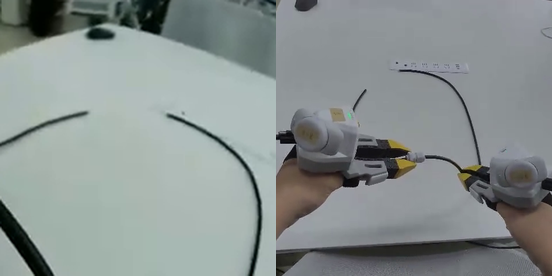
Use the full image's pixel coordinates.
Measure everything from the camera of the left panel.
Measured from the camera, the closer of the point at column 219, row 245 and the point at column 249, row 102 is the point at column 219, row 245.
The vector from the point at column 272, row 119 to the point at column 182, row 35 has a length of 23.8 inches.
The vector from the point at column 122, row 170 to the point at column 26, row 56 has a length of 20.0 inches.
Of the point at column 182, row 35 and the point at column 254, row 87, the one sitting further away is the point at column 182, row 35.
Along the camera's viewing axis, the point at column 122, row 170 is 16.2 inches out.
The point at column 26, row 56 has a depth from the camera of 29.3 inches.
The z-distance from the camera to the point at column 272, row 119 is 27.6 inches.
